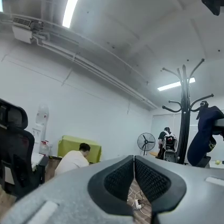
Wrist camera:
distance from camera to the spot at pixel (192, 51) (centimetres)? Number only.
135.3
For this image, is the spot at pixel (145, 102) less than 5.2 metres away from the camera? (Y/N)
Y
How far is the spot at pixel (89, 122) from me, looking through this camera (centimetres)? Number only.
263.0
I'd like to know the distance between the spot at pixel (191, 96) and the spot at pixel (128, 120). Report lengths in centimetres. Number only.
297.2
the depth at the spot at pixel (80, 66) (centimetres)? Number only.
269.7
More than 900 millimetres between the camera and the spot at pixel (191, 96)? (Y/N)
Y
